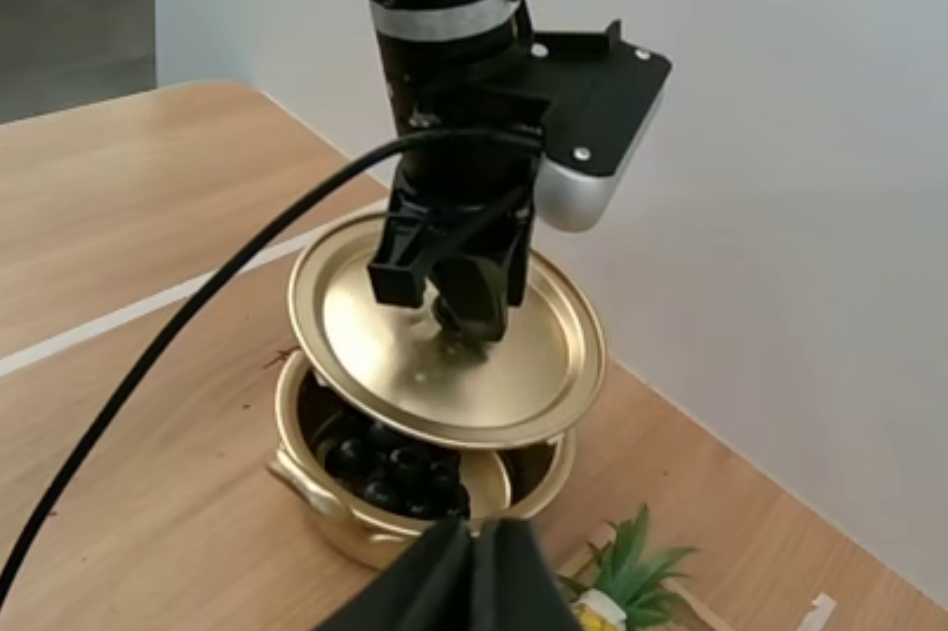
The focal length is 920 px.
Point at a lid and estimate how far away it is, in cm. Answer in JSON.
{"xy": [443, 351], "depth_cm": 47.3}
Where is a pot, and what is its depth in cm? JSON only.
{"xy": [358, 523], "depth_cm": 44.4}
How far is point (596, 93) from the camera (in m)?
0.379
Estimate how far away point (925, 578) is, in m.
0.603
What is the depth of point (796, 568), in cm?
59.1
